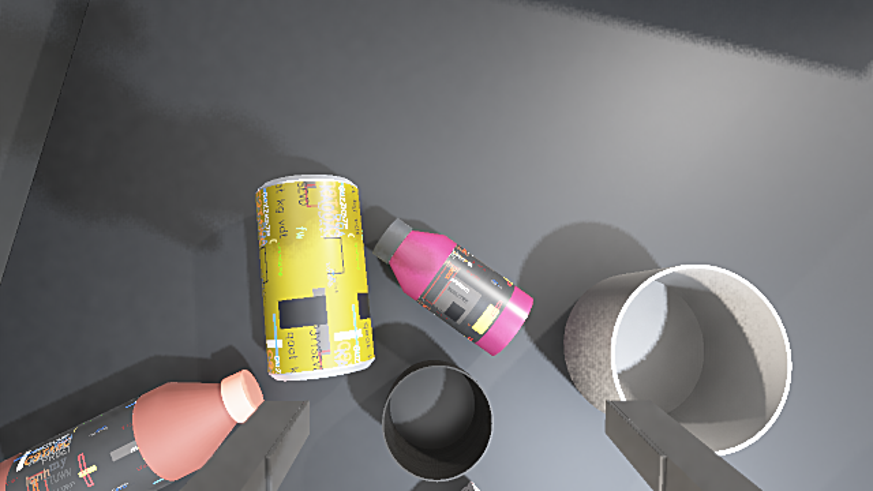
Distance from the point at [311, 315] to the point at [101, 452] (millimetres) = 140
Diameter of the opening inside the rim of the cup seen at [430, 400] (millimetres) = 65
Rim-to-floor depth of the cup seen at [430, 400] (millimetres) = 53
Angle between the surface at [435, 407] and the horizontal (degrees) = 0
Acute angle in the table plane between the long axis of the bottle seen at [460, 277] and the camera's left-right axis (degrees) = 35
